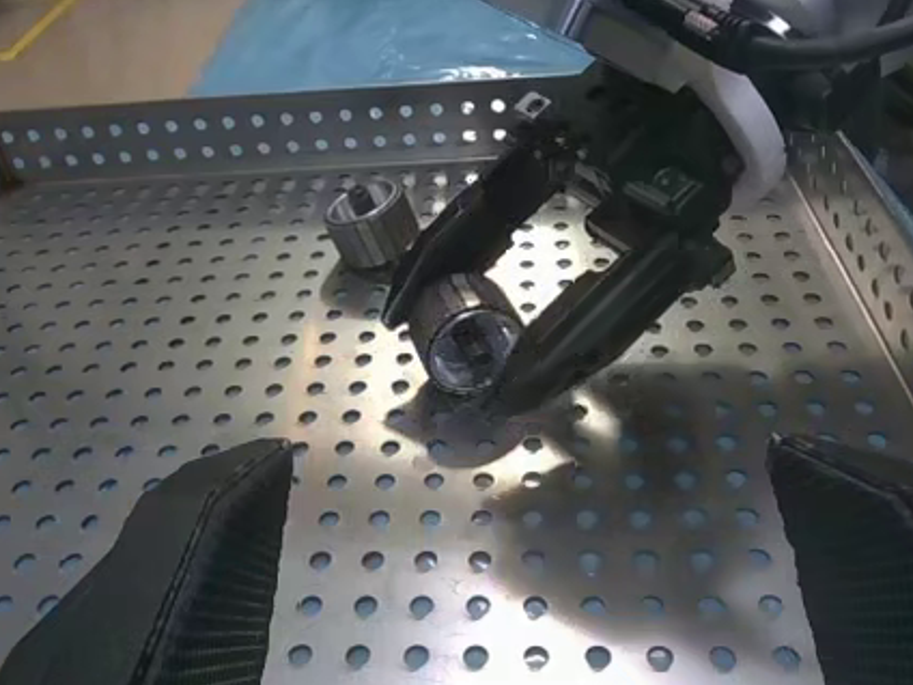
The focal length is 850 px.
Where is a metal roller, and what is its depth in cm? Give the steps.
Pixel: (373, 225)
Opposite edges: (335, 243), (410, 205)
Span in the image = √((410 - 335)² + (243 - 205)²) = 84 px
True span ≈ 3.4 cm
Distance = focal length × true span / span in the image = 850 × 3.4 / 84 = 34.4 cm
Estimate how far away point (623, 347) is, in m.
0.246
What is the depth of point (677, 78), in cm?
22.7
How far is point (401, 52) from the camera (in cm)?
52.9
